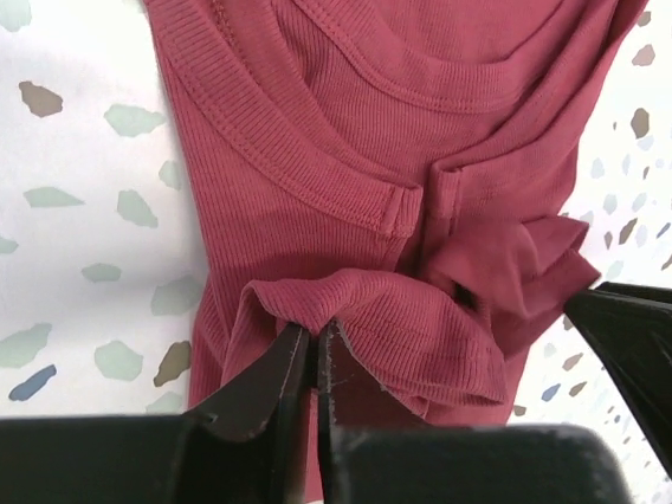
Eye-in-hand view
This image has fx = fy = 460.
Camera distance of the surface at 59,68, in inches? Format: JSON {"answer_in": 5.2}
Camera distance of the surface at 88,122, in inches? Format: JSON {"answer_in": 5.5}
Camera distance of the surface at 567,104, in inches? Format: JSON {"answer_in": 8.5}
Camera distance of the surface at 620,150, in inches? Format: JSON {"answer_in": 10.6}
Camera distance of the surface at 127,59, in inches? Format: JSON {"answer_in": 5.5}
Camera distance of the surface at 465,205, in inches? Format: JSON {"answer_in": 8.2}
